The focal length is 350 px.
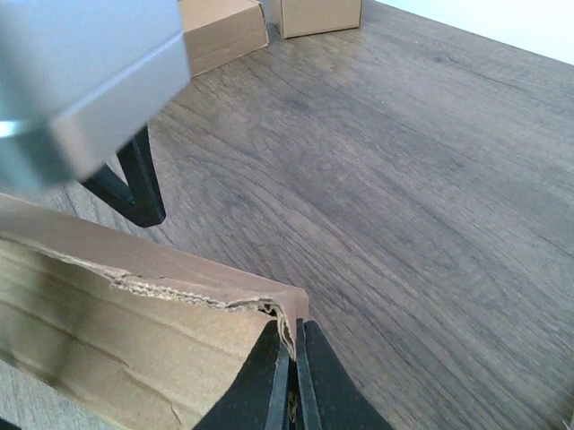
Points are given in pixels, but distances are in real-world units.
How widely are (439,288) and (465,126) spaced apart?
185mm

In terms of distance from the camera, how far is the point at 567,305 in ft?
0.700

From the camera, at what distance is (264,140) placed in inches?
13.41

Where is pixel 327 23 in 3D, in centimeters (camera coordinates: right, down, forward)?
(5.9, -26.4, 47.8)

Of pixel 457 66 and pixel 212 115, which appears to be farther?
pixel 457 66

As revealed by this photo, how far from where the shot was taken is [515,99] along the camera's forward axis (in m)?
0.357

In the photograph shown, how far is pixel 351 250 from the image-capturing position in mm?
251

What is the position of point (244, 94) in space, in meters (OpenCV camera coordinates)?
(-0.047, -0.138, 0.399)

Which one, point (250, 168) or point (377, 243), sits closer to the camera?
point (377, 243)

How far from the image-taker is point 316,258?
0.816 feet

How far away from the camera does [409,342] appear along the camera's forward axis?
0.675 ft

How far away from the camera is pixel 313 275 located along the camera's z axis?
0.240 metres

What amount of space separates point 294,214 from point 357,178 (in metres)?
0.065

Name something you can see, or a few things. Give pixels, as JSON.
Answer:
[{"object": "box", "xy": [134, 339]}]

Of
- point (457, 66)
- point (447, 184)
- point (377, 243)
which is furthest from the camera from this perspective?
point (457, 66)

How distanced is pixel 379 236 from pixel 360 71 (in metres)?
0.246

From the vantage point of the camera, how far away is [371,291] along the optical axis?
229 millimetres

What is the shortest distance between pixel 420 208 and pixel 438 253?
43 mm
